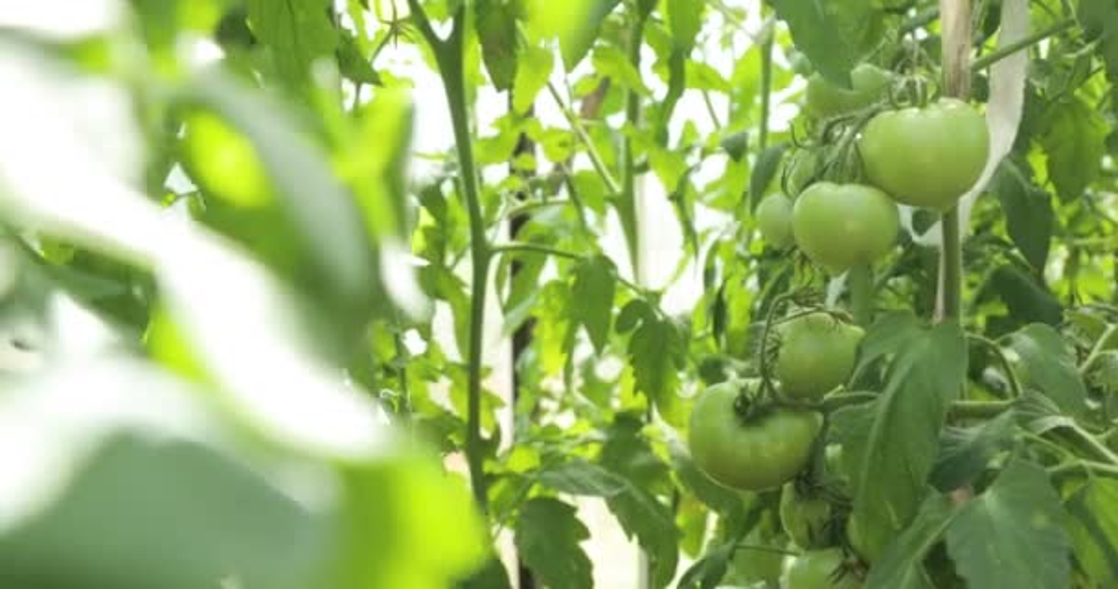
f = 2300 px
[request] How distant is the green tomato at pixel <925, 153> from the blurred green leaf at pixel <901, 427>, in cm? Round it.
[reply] Roughly 17 centimeters.
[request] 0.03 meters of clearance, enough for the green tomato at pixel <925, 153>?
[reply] no
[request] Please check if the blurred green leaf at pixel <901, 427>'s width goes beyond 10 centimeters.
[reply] no
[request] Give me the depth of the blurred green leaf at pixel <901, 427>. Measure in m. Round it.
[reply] About 1.39 meters.
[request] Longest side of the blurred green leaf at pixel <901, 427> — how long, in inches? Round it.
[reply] About 5 inches, I think.
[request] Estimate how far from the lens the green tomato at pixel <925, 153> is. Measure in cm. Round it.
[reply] The depth is 138 centimeters.
